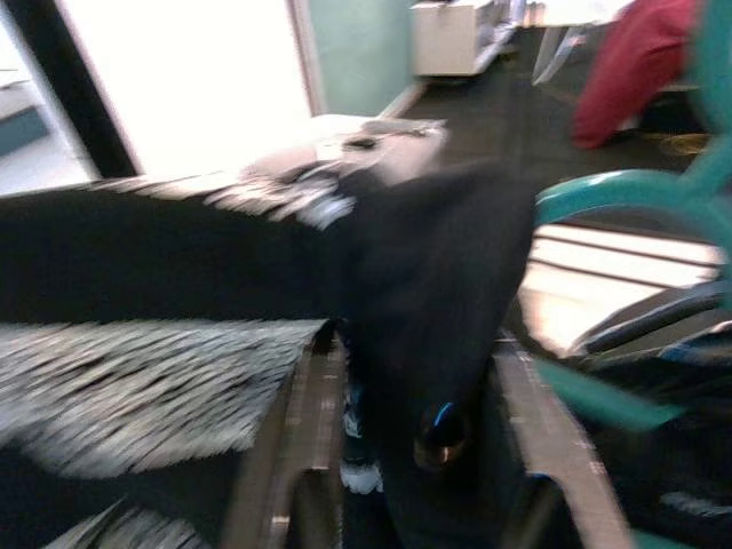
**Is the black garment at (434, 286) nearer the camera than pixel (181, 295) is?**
yes

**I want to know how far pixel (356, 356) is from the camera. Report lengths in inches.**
The depth is 3.8 inches.

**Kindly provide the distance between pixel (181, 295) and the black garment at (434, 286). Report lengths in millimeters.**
roughly 63 millimeters

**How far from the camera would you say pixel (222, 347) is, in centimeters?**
Looks like 10.7 centimeters.

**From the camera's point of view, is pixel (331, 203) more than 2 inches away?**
yes

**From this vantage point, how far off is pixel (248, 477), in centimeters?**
6.9 centimeters from the camera.

